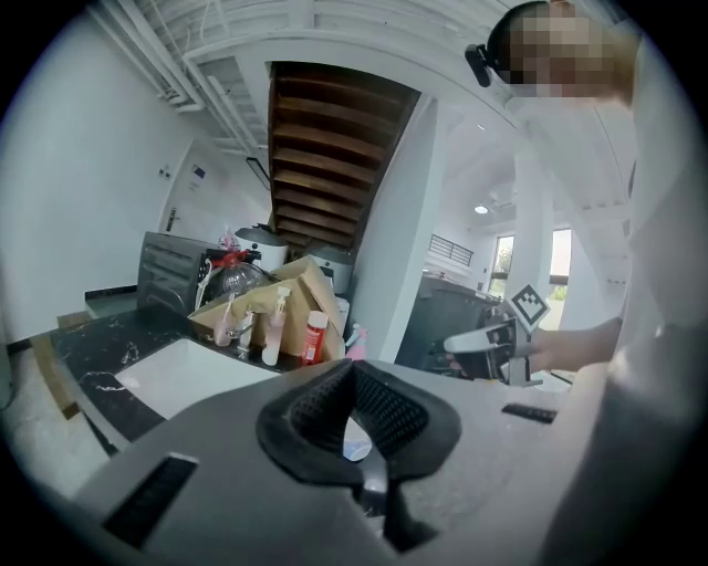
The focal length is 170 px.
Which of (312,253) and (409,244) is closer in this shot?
(409,244)

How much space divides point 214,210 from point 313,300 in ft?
10.84

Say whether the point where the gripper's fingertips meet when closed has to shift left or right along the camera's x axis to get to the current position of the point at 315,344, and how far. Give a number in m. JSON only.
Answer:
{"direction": "left", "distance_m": 0.125}

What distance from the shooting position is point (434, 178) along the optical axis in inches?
33.66

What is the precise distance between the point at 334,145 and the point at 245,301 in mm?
1709

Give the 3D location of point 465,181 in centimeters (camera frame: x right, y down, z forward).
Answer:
(132.3, -117.0, 159.6)

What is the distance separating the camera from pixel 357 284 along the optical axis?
2.15 meters

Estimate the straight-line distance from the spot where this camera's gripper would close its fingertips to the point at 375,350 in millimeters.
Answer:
945

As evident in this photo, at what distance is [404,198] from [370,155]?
74.5 centimetres

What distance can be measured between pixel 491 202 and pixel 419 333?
6.514 ft

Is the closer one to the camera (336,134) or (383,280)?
(383,280)

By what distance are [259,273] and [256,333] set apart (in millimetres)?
405

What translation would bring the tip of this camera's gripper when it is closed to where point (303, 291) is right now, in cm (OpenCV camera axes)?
(-17.6, -1.5, 43.3)

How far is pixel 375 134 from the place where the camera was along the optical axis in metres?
1.33

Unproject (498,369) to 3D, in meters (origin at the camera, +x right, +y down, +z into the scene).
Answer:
(0.226, 0.141, 0.193)

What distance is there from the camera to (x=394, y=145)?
55.72 inches

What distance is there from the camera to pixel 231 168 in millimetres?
2397

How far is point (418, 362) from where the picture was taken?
0.98m

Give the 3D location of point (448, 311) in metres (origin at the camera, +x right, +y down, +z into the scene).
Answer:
(0.599, 0.198, 0.962)

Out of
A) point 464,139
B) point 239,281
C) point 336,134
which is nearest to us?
point 239,281

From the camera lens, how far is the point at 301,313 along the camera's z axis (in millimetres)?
560

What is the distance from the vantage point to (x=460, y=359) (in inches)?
9.07

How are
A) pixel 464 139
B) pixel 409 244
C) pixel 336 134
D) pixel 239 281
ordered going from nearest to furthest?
1. pixel 239 281
2. pixel 409 244
3. pixel 464 139
4. pixel 336 134

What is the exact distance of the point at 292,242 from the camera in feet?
9.19

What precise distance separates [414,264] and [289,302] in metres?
0.66

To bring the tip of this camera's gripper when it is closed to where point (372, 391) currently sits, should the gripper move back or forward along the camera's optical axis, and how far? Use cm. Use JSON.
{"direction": "back", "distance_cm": 3.3}

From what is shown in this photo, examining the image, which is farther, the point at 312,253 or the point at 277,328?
the point at 312,253
